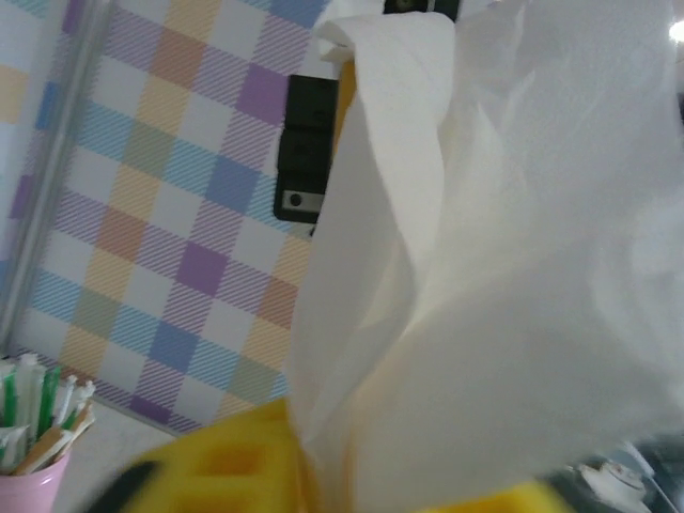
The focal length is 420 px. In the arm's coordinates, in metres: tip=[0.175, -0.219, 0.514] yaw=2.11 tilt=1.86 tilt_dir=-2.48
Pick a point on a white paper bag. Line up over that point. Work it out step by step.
White paper bag: pixel (490, 310)
Spot straight below the gripper: (339, 416)
Gap right in the image ≈ 0.010 m
Gap up in the image ≈ -0.024 m, ignoring height (the point only appears above the landing spot because of the viewpoint)
Image right, in the arm's axes = (cos(yaw), sin(yaw)) = (cos(2.11), sin(2.11)) = (-0.513, 0.858)
Image up, in the arm's axes = (-sin(yaw), cos(yaw)) = (-0.858, -0.513)
Move = gap right · image right + gap up · image up = 0.010 · (-0.513, 0.858) + (-0.024) · (-0.858, -0.513) = (0.015, 0.021) m
Goal = tip + move = (0.175, -0.219) + (0.015, 0.021) = (0.190, -0.198) m
Length of the move = √(0.015² + 0.021²) = 0.026 m
Lined up before the move (within 0.02 m)? 0.026 ≥ 0.02, so no
